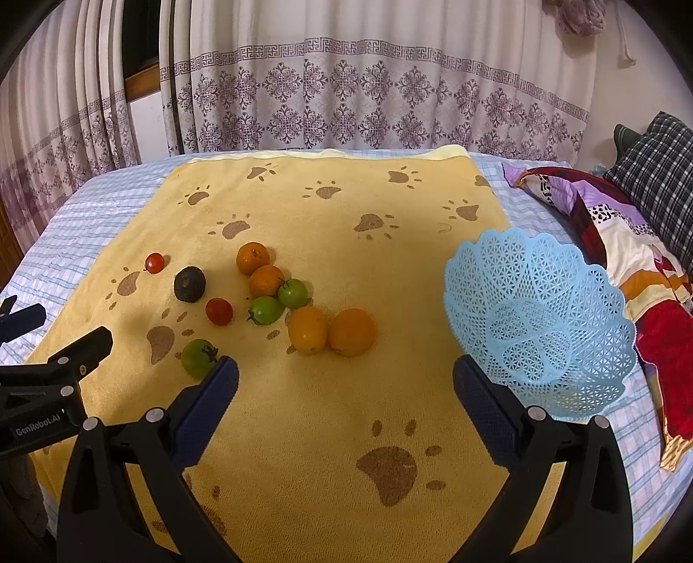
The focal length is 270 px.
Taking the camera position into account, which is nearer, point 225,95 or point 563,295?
point 563,295

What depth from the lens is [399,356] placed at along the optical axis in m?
0.217

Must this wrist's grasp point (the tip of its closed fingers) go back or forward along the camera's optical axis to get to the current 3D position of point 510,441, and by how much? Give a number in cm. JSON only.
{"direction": "back", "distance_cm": 7.2}

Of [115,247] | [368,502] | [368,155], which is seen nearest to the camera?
[368,502]

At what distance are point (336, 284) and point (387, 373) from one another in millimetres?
109

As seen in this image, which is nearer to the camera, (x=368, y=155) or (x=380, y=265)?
(x=380, y=265)

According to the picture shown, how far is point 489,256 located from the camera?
254 mm

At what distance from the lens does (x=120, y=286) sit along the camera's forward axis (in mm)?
261

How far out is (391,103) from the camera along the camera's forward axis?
700 millimetres

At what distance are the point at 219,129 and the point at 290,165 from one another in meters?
0.448

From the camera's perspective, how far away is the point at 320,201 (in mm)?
395

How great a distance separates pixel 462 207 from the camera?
376 mm

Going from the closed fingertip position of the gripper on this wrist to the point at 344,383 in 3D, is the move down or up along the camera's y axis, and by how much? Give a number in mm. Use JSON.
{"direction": "down", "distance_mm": 43}

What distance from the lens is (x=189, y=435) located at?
6.3 cm

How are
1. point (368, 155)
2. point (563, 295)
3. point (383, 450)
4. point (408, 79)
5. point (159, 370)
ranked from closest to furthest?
point (383, 450)
point (159, 370)
point (563, 295)
point (368, 155)
point (408, 79)

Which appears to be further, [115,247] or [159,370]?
[115,247]

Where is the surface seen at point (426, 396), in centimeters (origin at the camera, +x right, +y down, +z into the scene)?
(6.5, 8.8, 18.9)

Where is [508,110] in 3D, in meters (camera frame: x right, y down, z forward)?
(0.536, -0.566, 0.604)

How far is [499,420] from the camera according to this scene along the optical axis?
0.066 meters

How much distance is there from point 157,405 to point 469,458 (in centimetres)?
26.0

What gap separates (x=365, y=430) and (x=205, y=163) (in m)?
0.589

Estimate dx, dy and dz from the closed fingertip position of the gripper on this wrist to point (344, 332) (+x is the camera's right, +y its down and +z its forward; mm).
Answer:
(0, 3, 84)

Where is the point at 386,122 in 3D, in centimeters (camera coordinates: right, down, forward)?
(13.8, -52.4, 74.5)

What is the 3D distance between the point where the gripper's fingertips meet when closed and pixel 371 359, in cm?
9.3

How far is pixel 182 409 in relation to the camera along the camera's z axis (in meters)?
0.068

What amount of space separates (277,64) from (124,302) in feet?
2.687

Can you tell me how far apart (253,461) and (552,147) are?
1.288m
